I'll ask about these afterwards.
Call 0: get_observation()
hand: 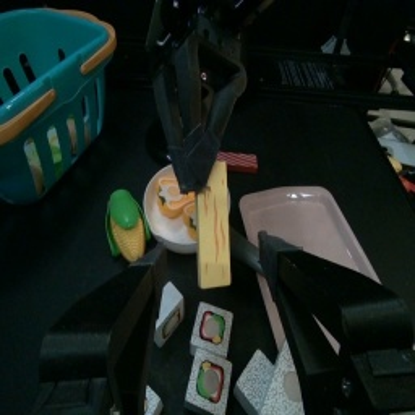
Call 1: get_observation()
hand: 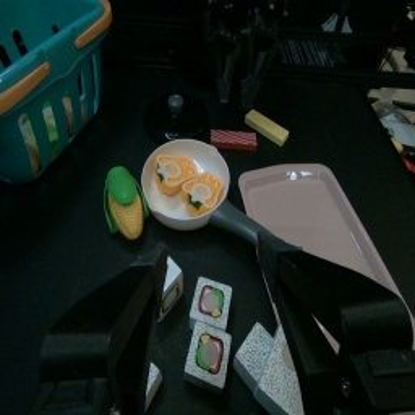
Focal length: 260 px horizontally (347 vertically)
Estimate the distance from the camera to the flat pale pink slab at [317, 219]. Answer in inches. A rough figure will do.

14 inches

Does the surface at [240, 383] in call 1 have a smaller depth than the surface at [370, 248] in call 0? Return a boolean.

True

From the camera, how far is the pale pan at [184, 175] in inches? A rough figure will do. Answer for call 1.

14 inches

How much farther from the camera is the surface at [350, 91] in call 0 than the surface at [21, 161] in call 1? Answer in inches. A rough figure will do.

9 inches

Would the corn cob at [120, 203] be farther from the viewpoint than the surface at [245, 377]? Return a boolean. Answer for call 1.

True

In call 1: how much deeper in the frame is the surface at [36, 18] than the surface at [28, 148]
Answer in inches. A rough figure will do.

4 inches

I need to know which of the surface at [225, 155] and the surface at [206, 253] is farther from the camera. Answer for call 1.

The surface at [225, 155]

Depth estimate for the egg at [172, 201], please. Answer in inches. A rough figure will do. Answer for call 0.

14 inches

